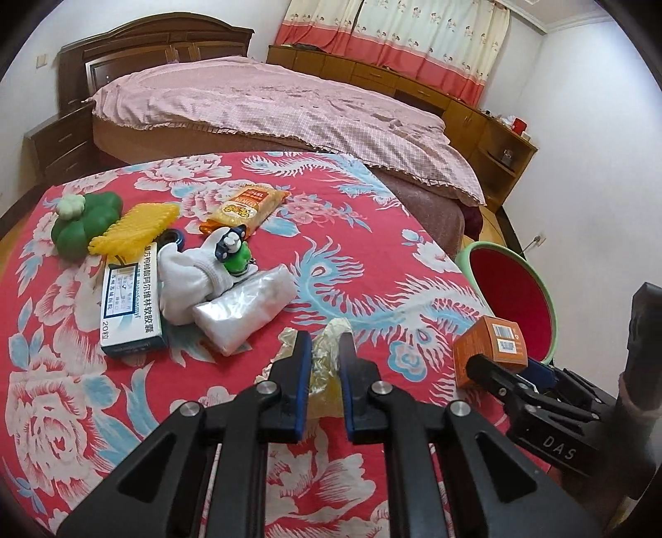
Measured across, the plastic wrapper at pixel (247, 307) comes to 33 mm.
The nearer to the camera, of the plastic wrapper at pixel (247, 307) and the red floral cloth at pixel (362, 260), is the plastic wrapper.
